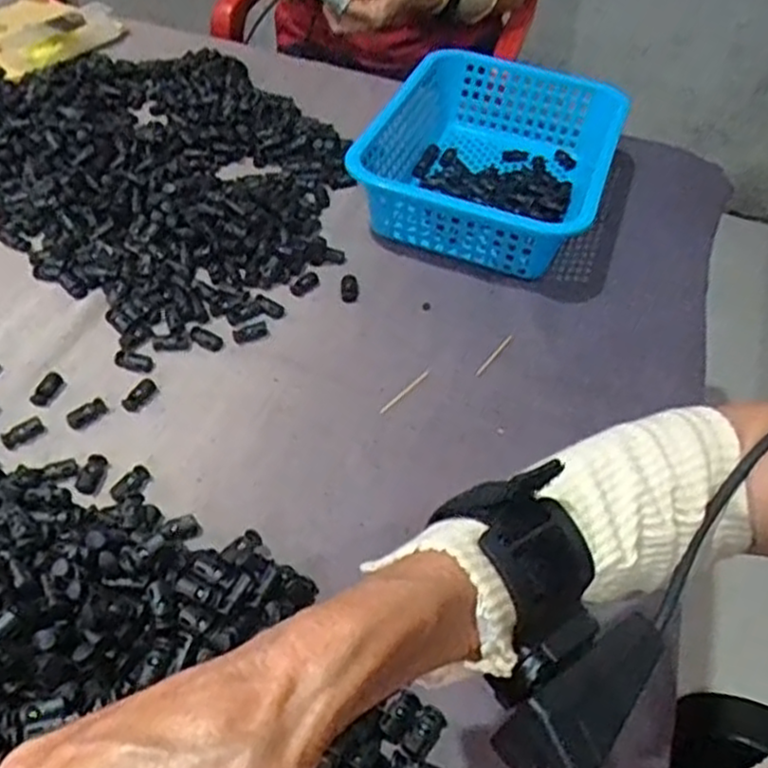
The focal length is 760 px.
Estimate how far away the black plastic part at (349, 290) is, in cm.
65.6
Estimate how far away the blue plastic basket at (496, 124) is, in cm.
75.4
